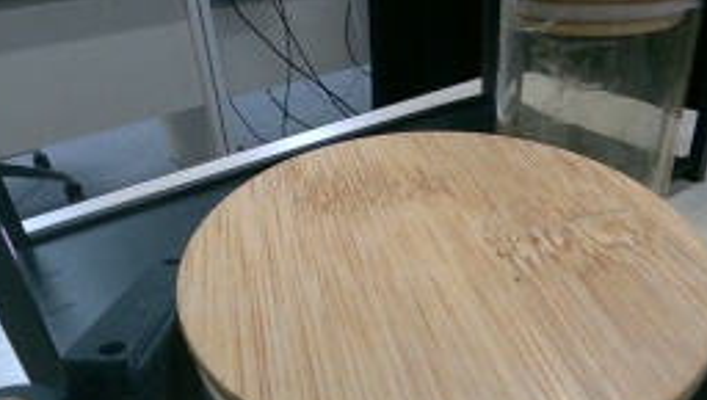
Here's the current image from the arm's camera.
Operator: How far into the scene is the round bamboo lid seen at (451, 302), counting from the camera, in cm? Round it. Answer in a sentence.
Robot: The z-distance from the camera to the round bamboo lid seen at (451, 302) is 6 cm.
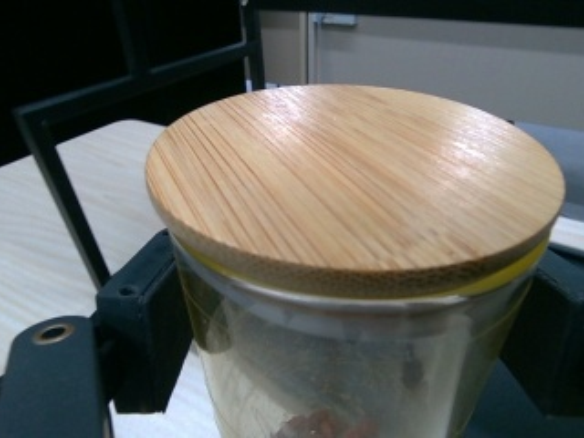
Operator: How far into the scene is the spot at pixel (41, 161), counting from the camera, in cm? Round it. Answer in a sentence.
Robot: The z-distance from the camera to the spot at pixel (41, 161) is 22 cm.
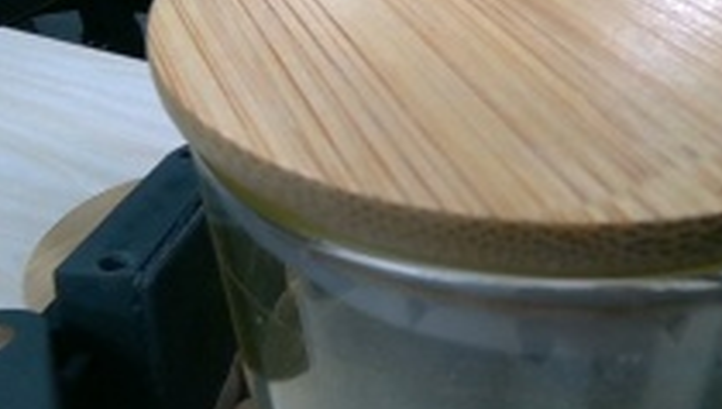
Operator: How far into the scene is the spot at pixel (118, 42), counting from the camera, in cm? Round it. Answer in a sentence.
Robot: The z-distance from the camera to the spot at pixel (118, 42) is 156 cm.
